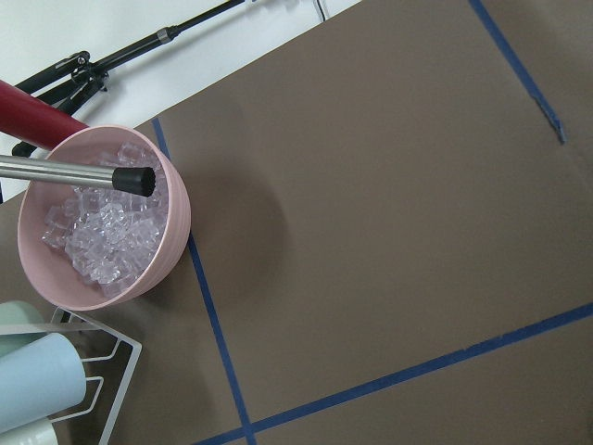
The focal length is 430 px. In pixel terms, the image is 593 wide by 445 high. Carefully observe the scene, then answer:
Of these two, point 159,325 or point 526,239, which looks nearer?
point 526,239

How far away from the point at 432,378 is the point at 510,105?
0.907ft

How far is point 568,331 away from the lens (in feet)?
1.228

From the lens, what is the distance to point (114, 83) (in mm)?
728

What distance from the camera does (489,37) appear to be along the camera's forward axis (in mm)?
445

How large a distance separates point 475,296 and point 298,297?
174mm

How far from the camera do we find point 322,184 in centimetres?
47.2

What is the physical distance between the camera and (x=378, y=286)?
0.433 metres

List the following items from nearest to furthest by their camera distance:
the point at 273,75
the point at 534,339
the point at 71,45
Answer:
the point at 534,339, the point at 273,75, the point at 71,45

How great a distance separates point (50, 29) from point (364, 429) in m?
0.859

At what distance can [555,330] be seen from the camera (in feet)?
1.239

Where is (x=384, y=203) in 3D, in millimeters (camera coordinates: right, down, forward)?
(90, -22, 447)

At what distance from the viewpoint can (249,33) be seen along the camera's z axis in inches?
26.02

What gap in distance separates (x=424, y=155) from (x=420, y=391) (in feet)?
0.760

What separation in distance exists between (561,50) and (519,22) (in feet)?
0.167

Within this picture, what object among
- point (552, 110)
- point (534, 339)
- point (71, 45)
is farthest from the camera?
point (71, 45)

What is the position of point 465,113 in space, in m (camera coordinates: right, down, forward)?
(0.171, -0.113, 0.438)

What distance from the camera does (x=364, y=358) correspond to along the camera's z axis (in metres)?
0.424

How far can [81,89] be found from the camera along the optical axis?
2.316 feet

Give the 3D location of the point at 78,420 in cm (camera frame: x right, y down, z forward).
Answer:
(-25.9, 23.2, 50.9)

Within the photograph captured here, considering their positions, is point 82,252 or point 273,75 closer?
point 82,252

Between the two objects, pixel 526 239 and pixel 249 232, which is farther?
pixel 249 232

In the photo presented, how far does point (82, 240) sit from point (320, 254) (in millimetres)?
265
